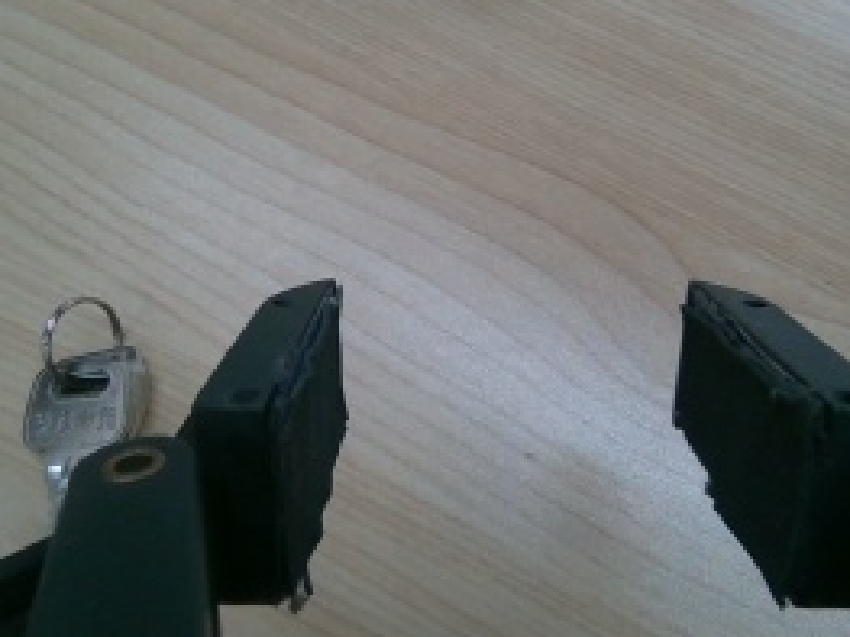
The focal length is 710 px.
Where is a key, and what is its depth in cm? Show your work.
Position in the image: (88, 396)
Opposite edges: (29, 396), (143, 419)
Apparent span = √((143 − 29)² + (419 − 396)²) = 116 px
Physical span ≈ 2.6 cm
Depth = focal length × physical span ÷ apparent span = 710 × 2.6 ÷ 116 = 15.9 cm
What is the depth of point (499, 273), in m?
0.17
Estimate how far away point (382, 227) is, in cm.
17.7
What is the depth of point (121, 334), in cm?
16.9
